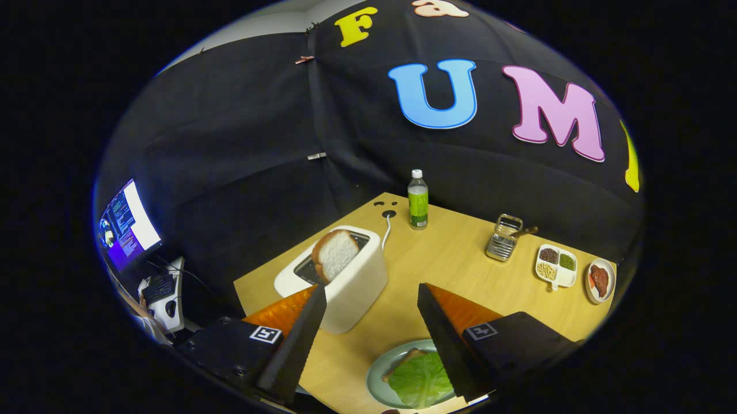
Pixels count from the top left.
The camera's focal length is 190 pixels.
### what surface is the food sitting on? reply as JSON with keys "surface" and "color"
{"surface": "wooden table", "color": "light brown"}

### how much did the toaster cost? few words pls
Can't tell from the photo.

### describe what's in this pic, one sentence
A wide-angle view past two gripper fingers shows a table with a white toaster holding bread, a plate of lettuce, a bottle and small dishes of food, in front of black curtains with colorful letters.

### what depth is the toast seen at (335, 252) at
~0.305 metres

